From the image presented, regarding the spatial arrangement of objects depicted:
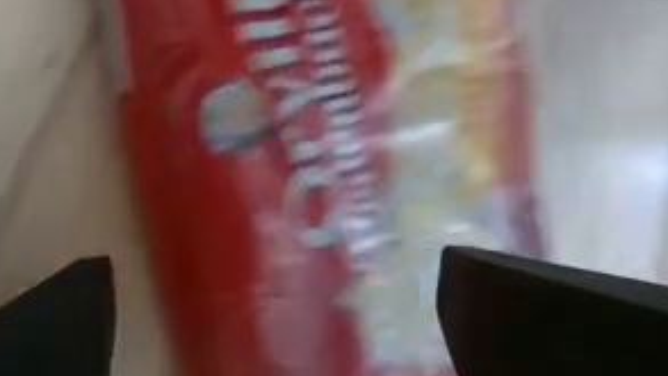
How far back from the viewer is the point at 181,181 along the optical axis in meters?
0.094

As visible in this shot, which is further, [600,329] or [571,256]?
[571,256]

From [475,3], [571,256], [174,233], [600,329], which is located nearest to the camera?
[600,329]

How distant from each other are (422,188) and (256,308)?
0.037m

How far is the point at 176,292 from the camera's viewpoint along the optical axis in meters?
0.103

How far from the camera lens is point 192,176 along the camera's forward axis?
0.094 metres

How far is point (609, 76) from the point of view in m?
0.245

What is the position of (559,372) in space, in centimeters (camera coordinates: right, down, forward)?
(2.2, 1.8, 7.8)

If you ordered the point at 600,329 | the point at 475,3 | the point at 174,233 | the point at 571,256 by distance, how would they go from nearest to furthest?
the point at 600,329, the point at 174,233, the point at 475,3, the point at 571,256

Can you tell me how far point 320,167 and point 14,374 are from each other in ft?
0.168

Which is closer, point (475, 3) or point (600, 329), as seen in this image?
point (600, 329)

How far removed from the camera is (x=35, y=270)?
0.097m

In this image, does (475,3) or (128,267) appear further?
(475,3)

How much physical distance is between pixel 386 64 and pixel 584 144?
13.2cm

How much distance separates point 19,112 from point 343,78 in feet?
0.151

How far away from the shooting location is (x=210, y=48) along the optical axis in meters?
0.093

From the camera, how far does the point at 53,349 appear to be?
3.11 inches

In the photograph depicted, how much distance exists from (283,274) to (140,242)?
0.024m

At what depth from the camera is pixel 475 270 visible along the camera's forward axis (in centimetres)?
9.5

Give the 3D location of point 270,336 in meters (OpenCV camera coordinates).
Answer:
(-0.009, 0.020, 0.100)

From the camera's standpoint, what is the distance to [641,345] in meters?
0.072

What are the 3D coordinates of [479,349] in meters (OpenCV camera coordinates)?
(0.017, 0.020, 0.095)
